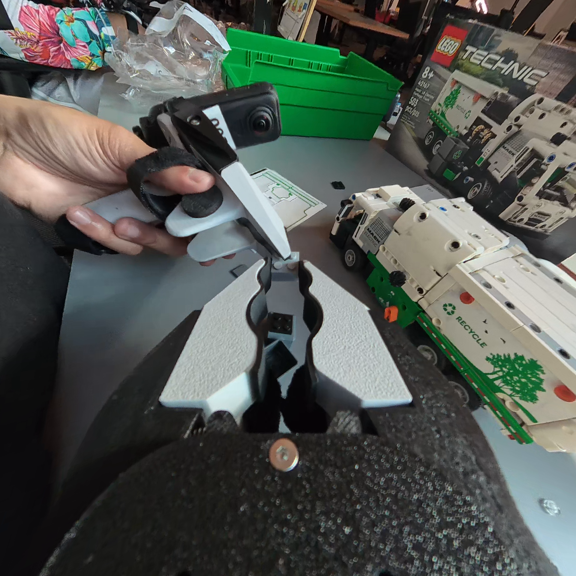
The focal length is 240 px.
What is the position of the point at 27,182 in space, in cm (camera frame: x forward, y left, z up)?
(15.4, 16.7, 6.7)

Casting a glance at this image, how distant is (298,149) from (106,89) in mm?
363

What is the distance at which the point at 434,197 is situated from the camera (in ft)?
1.31

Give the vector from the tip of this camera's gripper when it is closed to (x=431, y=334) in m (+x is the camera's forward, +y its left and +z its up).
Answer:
(0.035, -0.112, -0.051)

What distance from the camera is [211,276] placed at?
0.756ft

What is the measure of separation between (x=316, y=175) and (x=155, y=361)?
0.38 meters

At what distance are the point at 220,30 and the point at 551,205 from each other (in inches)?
24.62

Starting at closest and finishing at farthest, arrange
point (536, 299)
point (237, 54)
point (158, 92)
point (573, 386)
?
point (573, 386) < point (536, 299) < point (158, 92) < point (237, 54)

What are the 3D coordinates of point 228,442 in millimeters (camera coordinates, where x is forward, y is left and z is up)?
(51, 13, -33)

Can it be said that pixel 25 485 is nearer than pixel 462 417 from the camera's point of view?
No

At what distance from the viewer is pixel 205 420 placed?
0.205ft

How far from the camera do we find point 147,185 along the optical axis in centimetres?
14.7

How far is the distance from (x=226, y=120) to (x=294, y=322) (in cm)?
18.5

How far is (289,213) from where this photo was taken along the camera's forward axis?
312 mm

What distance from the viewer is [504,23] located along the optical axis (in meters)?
3.20

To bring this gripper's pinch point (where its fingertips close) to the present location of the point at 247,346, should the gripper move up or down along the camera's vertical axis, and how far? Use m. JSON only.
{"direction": "down", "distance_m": 0.034}

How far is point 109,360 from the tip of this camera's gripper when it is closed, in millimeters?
143

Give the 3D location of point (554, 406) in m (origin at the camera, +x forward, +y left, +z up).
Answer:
(0.133, -0.147, -0.065)

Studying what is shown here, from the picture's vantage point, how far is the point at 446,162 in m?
0.41

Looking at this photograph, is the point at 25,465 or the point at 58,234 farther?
the point at 58,234

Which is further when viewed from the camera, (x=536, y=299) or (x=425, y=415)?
(x=536, y=299)

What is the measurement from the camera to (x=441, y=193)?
422 mm

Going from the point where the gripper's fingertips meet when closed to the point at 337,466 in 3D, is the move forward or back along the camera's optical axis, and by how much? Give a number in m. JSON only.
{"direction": "back", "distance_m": 0.104}

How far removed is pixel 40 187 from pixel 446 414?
0.24 metres

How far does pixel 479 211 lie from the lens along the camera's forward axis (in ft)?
1.27

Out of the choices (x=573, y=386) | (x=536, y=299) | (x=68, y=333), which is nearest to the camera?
(x=573, y=386)

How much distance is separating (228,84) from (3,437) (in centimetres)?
56.7
